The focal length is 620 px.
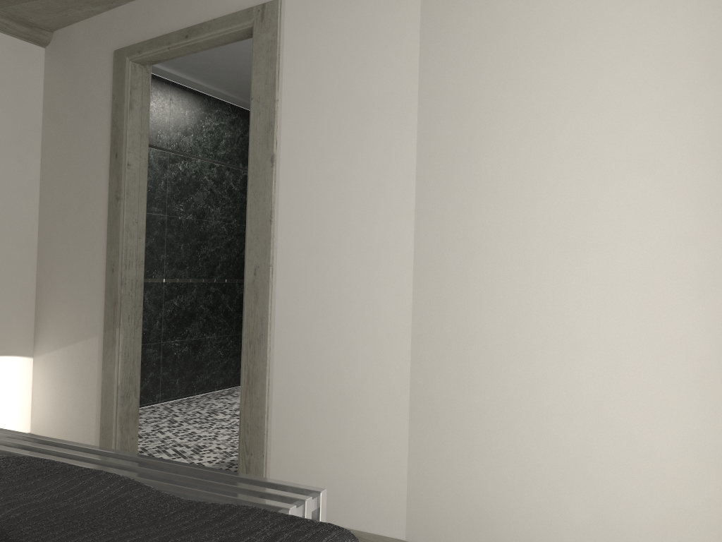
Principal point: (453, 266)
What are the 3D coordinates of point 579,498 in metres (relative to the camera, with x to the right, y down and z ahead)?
(0.47, 0.86, 2.29)

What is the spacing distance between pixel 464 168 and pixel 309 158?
827mm

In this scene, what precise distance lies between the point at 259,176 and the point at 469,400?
1.53 meters

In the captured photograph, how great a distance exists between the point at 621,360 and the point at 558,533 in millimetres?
713

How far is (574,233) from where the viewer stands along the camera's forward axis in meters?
2.33

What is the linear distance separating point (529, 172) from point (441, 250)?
514 mm

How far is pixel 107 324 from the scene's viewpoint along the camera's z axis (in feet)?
12.4

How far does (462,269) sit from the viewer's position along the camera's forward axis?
2590 mm

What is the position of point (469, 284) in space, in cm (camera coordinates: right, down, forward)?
(7, 7, 257)

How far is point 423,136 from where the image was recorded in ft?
8.92

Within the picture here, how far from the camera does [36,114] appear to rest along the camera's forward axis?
169 inches

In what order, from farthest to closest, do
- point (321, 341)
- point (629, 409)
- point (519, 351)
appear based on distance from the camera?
point (321, 341) → point (519, 351) → point (629, 409)

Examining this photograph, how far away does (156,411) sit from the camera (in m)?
5.02

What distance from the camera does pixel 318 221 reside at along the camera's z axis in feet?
9.60

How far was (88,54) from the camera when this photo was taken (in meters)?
4.02

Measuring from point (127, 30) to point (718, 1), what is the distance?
3395mm

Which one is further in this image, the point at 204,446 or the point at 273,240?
the point at 204,446

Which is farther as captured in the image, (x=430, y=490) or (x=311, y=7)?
(x=311, y=7)

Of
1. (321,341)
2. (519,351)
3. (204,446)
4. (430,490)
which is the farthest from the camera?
(204,446)

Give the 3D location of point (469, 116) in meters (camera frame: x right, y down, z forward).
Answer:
(0.07, -0.63, 2.59)

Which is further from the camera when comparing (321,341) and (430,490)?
(321,341)

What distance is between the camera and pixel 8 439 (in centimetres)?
215

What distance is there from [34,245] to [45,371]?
875 mm
